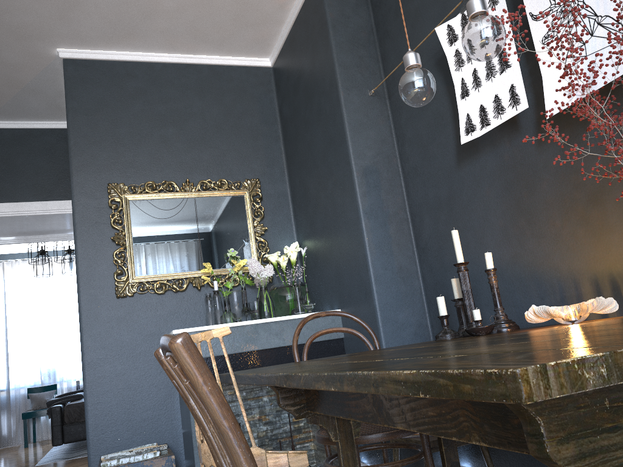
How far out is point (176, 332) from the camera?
2.94 metres

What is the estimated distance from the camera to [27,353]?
8216 mm

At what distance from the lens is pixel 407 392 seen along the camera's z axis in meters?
0.64

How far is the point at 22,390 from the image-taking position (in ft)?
26.6

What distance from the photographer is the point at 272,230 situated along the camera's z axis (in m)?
3.91

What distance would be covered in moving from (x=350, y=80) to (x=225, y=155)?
4.01 feet

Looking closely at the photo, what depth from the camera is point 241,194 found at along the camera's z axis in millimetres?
3869

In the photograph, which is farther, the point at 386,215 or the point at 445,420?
the point at 386,215

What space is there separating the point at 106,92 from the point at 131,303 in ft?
4.86

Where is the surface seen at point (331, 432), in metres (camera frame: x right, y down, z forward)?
(0.07, 0.64, 1.81)

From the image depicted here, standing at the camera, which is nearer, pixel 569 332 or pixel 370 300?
pixel 569 332

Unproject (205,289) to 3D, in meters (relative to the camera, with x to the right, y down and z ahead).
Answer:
(-0.72, 0.32, 3.66)

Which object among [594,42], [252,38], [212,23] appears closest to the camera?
[594,42]

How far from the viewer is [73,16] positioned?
3379mm

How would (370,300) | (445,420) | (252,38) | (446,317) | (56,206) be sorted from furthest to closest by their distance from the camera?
1. (56,206)
2. (252,38)
3. (370,300)
4. (446,317)
5. (445,420)

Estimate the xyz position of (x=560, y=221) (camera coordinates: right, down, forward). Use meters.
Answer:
(0.93, -0.08, 2.01)

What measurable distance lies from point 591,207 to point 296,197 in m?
2.30

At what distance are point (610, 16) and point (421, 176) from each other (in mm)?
1316

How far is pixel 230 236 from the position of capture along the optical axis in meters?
3.78

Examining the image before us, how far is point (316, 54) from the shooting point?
11.0 feet

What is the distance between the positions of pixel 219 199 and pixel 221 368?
131 cm

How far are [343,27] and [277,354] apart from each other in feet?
6.41
